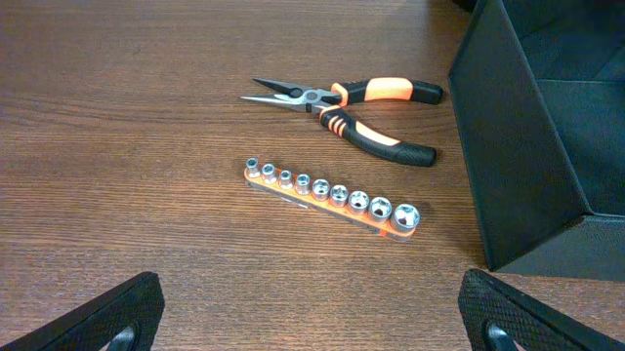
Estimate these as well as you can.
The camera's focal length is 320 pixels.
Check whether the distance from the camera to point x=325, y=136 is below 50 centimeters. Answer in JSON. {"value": true}
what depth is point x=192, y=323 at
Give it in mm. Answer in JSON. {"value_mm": 183}
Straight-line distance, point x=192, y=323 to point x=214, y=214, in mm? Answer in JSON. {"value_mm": 69}
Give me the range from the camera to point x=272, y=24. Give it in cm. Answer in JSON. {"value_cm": 34}
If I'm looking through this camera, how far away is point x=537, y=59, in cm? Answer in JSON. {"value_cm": 25}
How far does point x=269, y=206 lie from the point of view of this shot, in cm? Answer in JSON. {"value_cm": 22}
